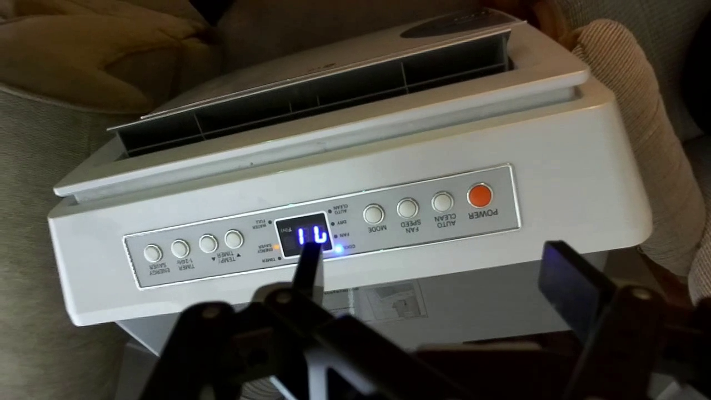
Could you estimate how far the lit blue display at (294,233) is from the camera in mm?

317

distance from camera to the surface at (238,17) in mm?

999

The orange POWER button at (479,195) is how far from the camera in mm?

290

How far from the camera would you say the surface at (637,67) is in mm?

444

